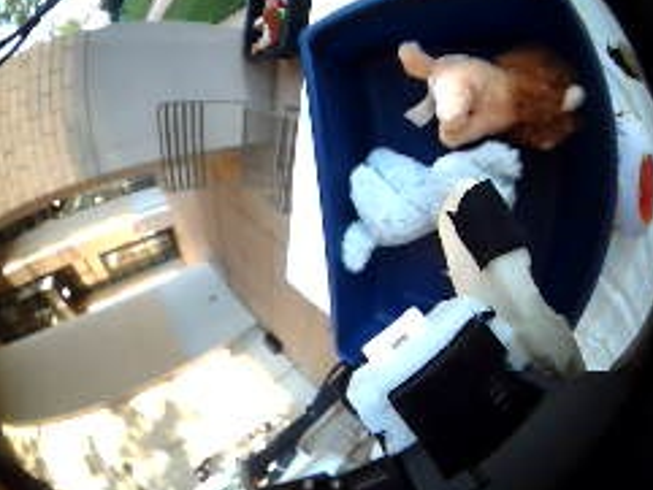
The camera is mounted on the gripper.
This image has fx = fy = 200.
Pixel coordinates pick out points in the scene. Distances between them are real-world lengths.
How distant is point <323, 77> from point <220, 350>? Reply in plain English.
A straight line from point <220, 350> to point <323, 77> would be 357cm long.
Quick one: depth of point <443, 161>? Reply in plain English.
The estimated depth of point <443, 161> from the camera is 14cm.
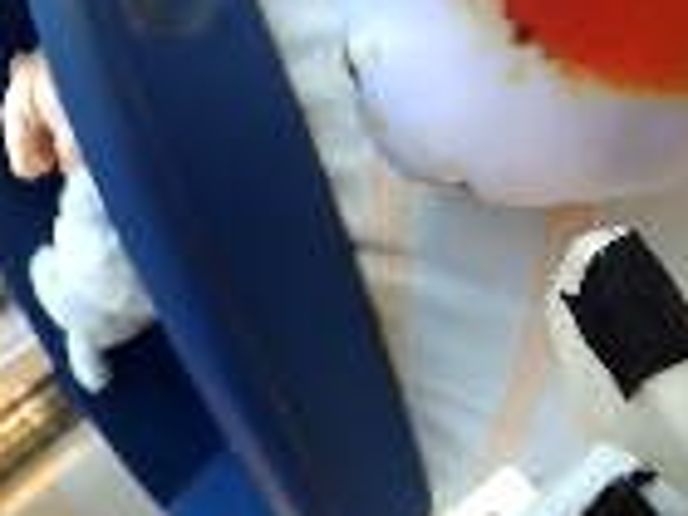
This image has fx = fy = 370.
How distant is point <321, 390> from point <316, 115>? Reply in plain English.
A straight line from point <316, 115> to point <321, 390> would be 10cm long.
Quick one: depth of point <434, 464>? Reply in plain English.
The estimated depth of point <434, 464> from the camera is 20cm.
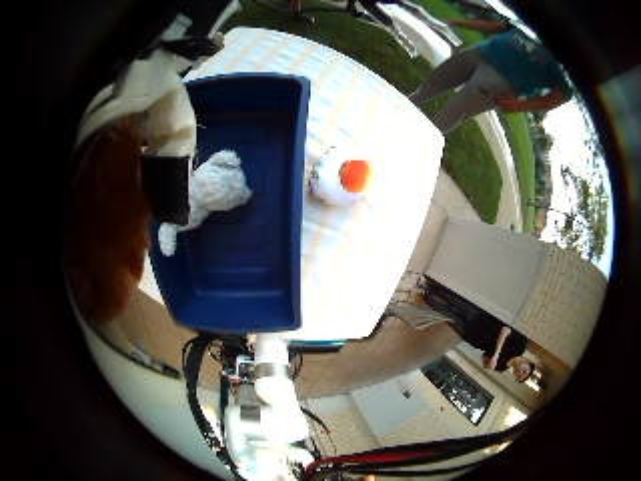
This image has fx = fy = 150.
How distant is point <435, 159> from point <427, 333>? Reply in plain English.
A straight line from point <427, 333> to point <435, 159> would be 308cm long.
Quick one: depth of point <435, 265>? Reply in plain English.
The estimated depth of point <435, 265> from the camera is 152cm.
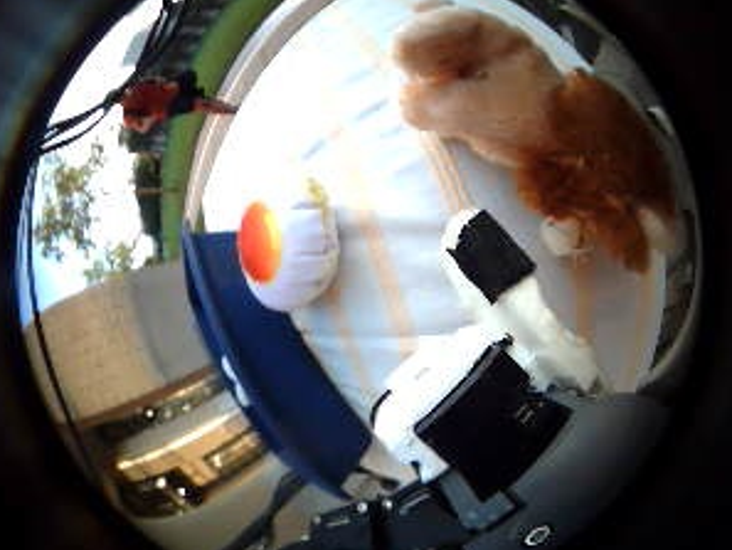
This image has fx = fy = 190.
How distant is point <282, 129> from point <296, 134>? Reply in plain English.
A straight line from point <296, 134> to point <282, 129> would be 3cm long.
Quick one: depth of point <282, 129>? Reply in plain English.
The estimated depth of point <282, 129> from the camera is 16cm.
